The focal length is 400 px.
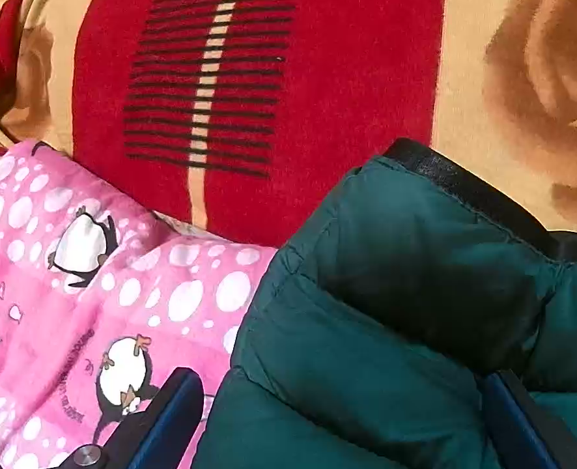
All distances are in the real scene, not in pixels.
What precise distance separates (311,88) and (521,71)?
108mm

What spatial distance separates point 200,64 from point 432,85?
140 mm

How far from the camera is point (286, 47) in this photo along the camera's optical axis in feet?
0.683

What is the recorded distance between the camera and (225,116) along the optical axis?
0.752 feet

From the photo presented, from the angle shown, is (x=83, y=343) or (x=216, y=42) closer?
(x=83, y=343)

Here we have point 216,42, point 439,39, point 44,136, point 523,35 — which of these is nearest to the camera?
point 523,35

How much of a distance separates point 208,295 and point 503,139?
0.162 meters

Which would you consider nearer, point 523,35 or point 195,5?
point 523,35

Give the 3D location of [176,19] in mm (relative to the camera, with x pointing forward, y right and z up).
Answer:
(236, -78, 145)

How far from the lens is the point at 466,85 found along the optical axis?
0.555 ft

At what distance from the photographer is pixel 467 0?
159 mm

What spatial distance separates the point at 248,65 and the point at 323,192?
0.288ft

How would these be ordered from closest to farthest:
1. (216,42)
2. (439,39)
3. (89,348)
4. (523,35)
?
(523,35) → (439,39) → (89,348) → (216,42)

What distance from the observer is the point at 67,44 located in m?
0.275

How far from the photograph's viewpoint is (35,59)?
0.961 ft

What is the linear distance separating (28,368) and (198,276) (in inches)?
4.63

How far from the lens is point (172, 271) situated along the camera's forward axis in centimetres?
21.1

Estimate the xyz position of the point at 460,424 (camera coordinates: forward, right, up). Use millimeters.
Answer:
(97, 48, -54)

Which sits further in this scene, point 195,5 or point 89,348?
point 195,5

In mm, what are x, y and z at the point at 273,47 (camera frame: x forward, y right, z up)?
(212, -11, 106)

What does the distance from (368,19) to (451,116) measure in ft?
0.221

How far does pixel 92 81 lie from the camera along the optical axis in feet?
0.881

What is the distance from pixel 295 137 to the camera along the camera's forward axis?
0.213 metres
